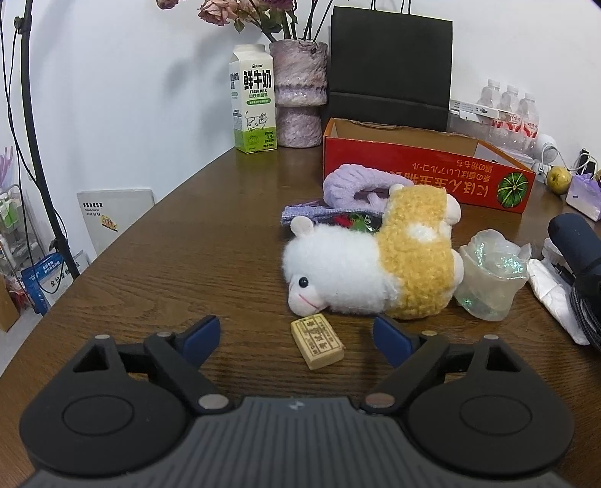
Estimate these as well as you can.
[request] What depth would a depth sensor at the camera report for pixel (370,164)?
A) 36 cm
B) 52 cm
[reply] A
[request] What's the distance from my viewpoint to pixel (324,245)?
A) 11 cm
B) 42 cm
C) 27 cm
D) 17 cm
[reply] D
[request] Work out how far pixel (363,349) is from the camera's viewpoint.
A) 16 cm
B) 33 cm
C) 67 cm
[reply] A
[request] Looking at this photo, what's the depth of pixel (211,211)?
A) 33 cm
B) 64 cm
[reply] A
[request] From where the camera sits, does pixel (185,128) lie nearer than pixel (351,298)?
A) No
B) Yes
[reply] A
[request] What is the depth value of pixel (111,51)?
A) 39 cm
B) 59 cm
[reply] B
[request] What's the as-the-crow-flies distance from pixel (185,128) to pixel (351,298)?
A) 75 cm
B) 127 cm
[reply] A
